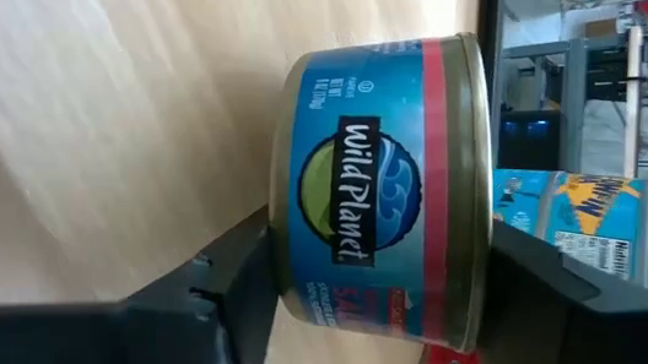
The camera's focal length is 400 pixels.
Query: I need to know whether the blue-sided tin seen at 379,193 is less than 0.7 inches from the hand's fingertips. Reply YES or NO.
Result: NO
